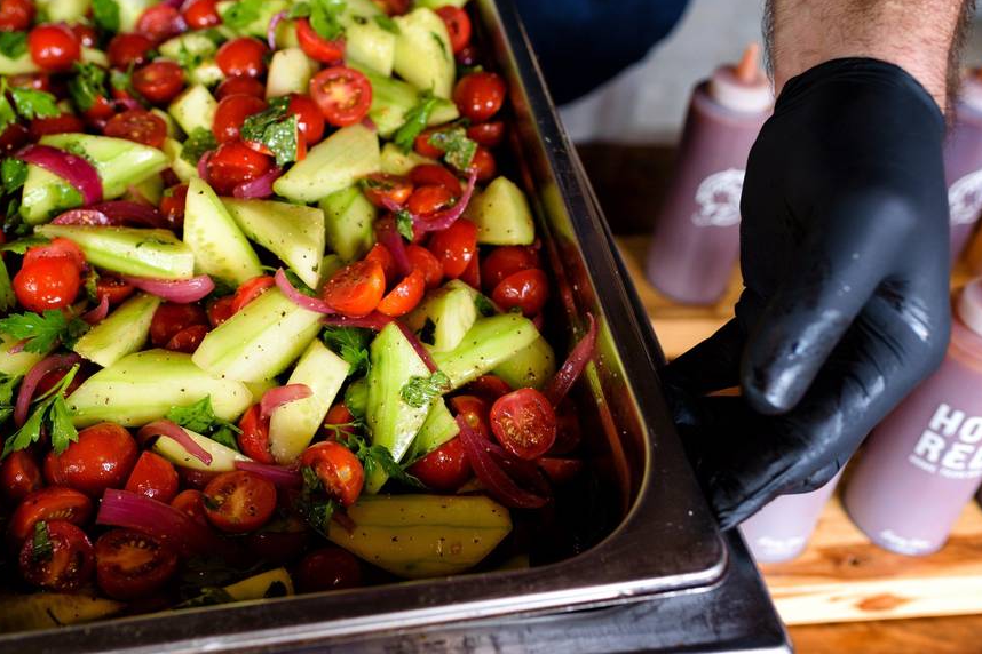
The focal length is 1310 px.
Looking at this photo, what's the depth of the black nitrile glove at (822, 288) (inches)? 19 in
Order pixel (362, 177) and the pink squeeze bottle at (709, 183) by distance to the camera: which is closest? pixel (362, 177)
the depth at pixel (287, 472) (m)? 0.55 m
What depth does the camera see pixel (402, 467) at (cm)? 56 cm
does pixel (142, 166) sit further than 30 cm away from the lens yes
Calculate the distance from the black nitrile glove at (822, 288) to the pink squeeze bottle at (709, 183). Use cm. 31 cm
